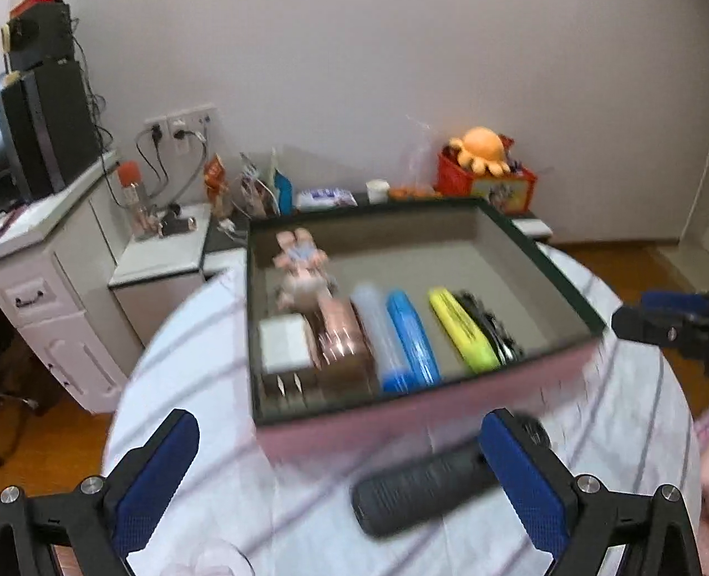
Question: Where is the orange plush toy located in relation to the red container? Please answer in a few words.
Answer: On top of the red container

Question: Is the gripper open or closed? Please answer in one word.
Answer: Open

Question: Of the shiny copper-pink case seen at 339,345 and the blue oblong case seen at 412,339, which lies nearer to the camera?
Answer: the shiny copper-pink case

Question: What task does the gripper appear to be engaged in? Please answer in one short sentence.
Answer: The gripper appears to be reaching for the dark elongated object on the table, possibly to place it in the open box.

